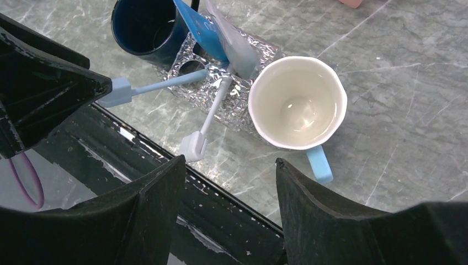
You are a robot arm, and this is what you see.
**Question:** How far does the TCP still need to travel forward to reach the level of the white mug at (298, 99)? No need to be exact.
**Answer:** 12 cm.

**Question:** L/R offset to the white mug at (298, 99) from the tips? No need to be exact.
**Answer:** Right: 7 cm.

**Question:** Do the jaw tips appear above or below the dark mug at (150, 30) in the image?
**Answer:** Below.

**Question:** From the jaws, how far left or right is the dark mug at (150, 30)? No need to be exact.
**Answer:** Left: 12 cm.

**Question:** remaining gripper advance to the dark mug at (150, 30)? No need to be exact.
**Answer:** 26 cm.

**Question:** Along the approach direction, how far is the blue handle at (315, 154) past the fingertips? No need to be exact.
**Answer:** 4 cm.

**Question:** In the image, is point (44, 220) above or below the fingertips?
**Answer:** Below.

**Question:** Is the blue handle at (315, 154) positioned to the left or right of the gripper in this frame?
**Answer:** Right.

